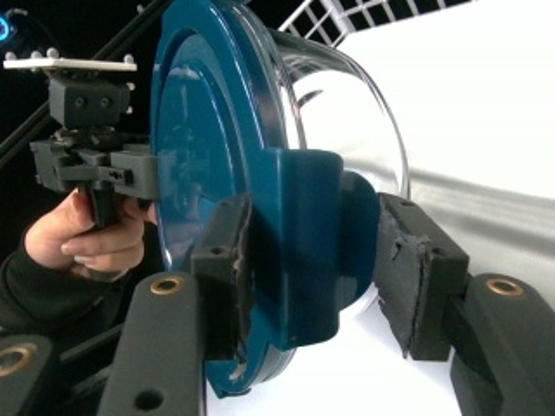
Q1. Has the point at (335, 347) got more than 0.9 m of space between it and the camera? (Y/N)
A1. N

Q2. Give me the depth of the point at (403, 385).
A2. 0.321 m

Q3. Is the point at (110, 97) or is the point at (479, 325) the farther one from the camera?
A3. The point at (110, 97)

